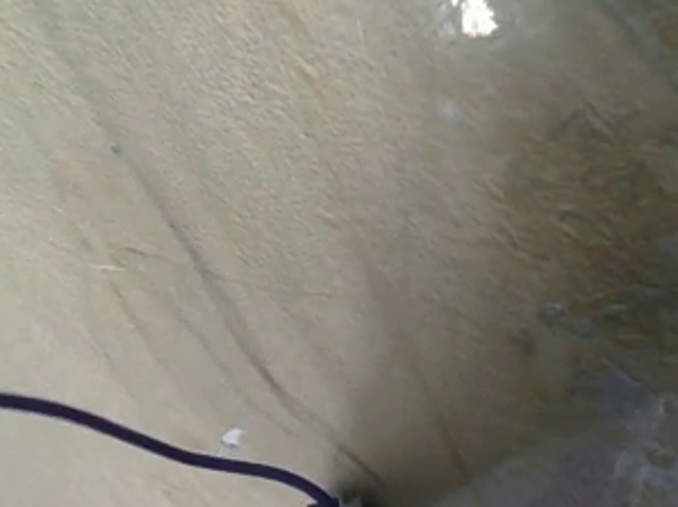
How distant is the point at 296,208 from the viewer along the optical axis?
97 millimetres

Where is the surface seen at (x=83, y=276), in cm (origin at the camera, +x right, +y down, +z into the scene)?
(-3.7, 0.4, 13.0)

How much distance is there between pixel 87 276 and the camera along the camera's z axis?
0.424 ft

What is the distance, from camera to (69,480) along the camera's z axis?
20.2 cm

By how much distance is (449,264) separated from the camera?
0.09 meters

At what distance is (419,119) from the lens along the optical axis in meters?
0.08

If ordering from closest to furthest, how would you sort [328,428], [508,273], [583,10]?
1. [583,10]
2. [508,273]
3. [328,428]

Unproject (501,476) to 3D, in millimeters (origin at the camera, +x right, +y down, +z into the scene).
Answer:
(22, 30, 116)

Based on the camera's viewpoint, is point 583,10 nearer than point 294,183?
Yes

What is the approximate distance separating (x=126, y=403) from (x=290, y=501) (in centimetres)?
3.3

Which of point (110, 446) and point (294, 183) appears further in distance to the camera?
point (110, 446)

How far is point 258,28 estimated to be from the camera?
82mm

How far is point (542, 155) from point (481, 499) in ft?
0.21

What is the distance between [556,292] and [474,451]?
0.117ft

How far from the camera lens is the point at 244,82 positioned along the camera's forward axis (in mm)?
88

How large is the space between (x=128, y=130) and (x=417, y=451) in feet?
0.19

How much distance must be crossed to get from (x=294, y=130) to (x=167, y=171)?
0.068ft

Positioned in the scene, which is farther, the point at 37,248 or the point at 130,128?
the point at 37,248

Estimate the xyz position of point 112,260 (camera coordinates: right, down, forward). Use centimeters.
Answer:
(-3.1, 0.1, 12.3)

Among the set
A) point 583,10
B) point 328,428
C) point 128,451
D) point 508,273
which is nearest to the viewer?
point 583,10

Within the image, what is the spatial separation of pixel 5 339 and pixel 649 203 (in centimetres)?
12.2

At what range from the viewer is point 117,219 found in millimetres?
115

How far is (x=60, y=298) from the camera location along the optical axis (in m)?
0.14
